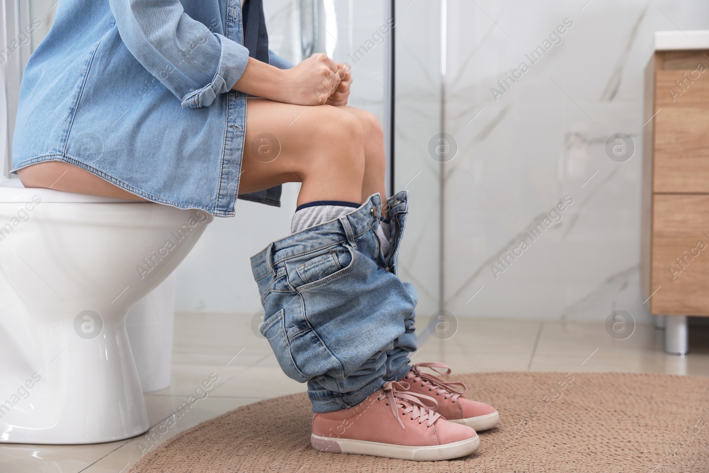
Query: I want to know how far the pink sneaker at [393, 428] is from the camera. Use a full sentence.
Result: Relative to the camera, the pink sneaker at [393, 428] sits at a depth of 1.58 meters.
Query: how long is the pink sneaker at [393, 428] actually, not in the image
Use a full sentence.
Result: A ruler laid along the pink sneaker at [393, 428] would read about 0.27 meters.
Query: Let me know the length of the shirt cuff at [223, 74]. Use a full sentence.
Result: Physically, the shirt cuff at [223, 74] is about 0.12 meters in length.
